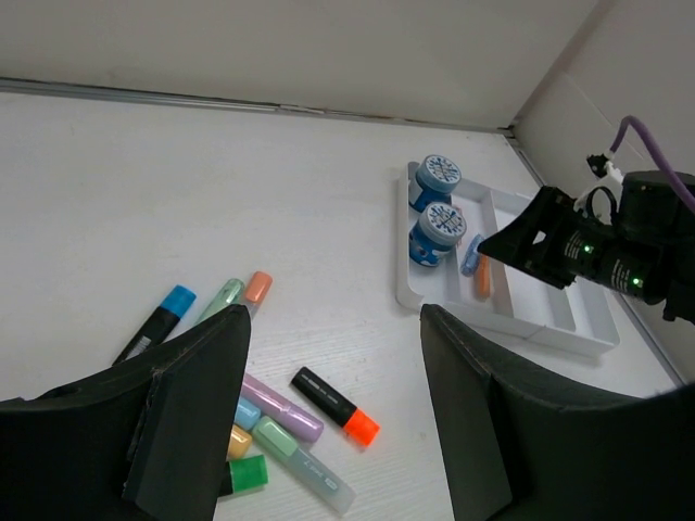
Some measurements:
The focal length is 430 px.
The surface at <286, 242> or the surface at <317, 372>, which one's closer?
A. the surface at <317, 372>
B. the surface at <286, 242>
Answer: A. the surface at <317, 372>
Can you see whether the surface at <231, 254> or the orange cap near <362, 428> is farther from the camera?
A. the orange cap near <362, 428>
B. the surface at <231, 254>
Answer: B. the surface at <231, 254>
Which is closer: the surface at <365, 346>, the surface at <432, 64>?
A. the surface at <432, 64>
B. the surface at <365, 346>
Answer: B. the surface at <365, 346>
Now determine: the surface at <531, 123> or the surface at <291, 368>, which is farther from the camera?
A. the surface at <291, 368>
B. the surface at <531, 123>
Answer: B. the surface at <531, 123>
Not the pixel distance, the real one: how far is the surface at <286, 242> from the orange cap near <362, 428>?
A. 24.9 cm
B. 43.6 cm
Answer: A. 24.9 cm
